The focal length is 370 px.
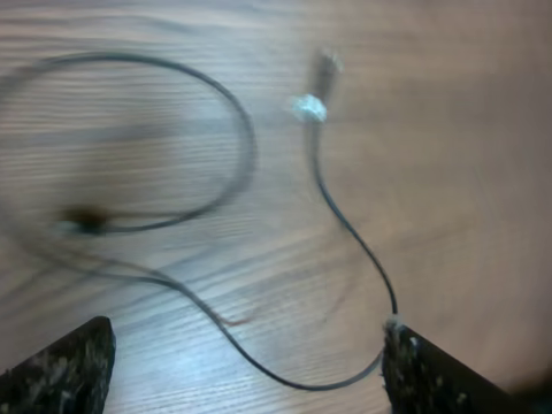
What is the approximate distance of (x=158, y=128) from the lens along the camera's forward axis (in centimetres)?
25.1

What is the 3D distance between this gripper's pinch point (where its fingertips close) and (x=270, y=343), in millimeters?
232

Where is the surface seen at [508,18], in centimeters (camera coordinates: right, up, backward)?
(18.7, 15.2, -31.0)

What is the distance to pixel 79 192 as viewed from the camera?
0.245 m

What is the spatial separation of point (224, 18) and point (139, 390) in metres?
0.284

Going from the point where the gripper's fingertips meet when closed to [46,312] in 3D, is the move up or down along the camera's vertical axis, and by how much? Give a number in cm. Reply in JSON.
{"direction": "down", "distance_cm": 4.1}

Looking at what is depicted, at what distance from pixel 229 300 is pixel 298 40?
20.1 centimetres

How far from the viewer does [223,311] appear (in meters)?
0.294

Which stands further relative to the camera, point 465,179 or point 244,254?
point 465,179

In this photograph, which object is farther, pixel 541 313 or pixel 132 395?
pixel 541 313

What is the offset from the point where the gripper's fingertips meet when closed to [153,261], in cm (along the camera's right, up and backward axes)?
(-8.4, -0.6, -17.5)

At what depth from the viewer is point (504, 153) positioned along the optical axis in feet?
1.111

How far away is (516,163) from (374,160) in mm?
143

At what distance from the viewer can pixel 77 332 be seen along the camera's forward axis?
0.256 ft

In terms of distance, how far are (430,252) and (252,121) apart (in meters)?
0.197

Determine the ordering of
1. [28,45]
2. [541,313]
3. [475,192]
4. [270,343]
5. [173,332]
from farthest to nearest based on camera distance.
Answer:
[541,313] → [475,192] → [270,343] → [173,332] → [28,45]

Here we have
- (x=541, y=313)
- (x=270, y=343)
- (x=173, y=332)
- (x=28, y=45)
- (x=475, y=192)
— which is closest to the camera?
(x=28, y=45)

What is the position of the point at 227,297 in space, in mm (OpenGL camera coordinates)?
(-39, -71, -293)

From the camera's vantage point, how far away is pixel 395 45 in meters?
0.287

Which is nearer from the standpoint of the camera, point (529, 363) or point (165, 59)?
point (165, 59)

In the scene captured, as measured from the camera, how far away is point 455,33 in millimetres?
300

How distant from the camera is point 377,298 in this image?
33.4 centimetres

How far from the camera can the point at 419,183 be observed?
0.320 meters

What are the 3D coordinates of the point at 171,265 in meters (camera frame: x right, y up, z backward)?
(-0.078, -0.043, -0.274)

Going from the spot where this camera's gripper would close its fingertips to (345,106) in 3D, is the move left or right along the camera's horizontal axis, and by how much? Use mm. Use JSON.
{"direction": "right", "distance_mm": 59}

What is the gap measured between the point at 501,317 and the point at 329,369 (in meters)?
0.185

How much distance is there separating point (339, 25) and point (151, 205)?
7.36 inches
